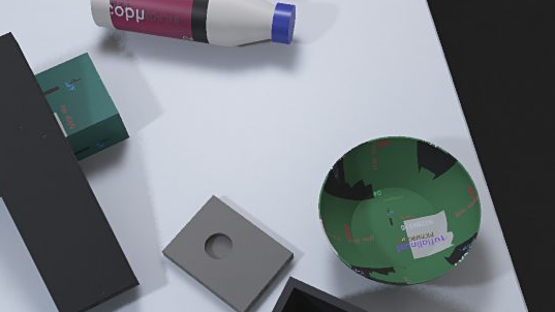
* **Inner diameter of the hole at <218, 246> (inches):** 0.8
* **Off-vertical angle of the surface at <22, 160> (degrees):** 72
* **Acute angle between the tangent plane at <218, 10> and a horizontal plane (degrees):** 31
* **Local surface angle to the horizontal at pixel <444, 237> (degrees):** 45
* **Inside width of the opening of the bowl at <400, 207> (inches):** 4.2
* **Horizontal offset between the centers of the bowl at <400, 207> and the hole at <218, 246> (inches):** 5.0
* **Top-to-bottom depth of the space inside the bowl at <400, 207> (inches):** 1.4
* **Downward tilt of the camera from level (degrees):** 62
